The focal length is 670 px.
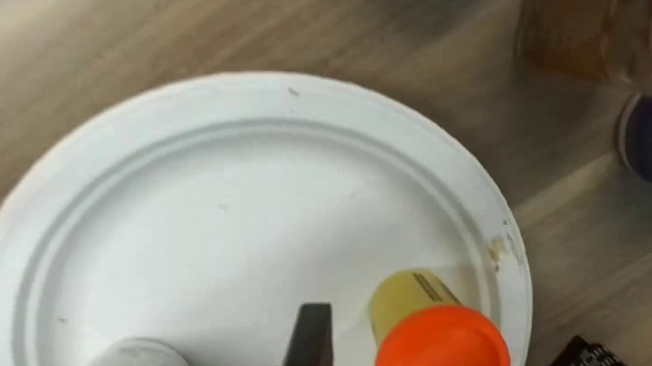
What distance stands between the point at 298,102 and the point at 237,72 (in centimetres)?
3.2

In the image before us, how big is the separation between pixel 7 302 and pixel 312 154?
121mm

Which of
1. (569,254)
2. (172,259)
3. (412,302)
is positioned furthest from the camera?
(569,254)

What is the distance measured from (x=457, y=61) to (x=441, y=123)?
0.025 metres

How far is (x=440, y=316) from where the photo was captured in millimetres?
229

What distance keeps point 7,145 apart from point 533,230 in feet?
0.687

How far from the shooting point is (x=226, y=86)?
0.232m

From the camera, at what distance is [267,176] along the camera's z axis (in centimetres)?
26.3

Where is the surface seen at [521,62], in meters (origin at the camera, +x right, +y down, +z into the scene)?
(0.078, -0.048, 0.265)

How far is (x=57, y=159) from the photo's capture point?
0.772 feet

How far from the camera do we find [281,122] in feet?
0.787

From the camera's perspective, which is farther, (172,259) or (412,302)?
(172,259)

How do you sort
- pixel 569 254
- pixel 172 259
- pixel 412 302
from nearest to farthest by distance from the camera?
1. pixel 412 302
2. pixel 172 259
3. pixel 569 254

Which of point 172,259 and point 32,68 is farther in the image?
point 172,259

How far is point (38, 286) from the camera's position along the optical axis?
25.2 cm

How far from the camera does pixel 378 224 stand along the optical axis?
10.76 inches

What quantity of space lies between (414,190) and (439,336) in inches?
2.39

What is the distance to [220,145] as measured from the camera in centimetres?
25.0

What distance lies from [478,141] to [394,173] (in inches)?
1.61

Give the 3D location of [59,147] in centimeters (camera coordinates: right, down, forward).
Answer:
(-8.8, -1.1, 23.5)

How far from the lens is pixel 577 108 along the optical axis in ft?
0.899

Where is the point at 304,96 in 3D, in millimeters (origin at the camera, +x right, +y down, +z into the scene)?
(-7, -29, 236)

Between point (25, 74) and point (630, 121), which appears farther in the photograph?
point (630, 121)
